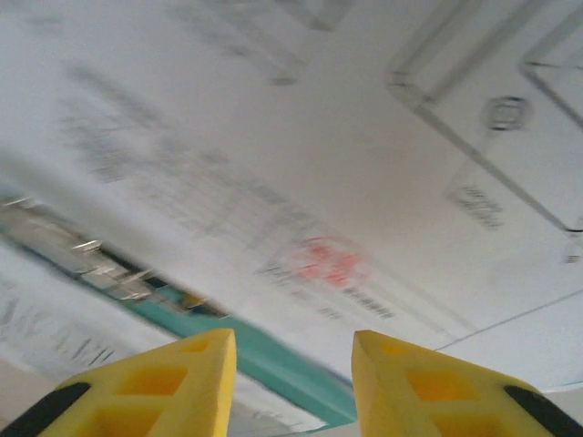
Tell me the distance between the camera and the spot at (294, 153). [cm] Looks like 9.7 cm.
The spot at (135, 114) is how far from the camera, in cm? I'd say 10.1 cm.
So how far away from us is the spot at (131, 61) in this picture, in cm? I'd estimate 9.0 cm.
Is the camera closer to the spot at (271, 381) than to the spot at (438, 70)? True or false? false
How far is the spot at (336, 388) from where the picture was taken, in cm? The camera is 18.4 cm from the spot at (336, 388).
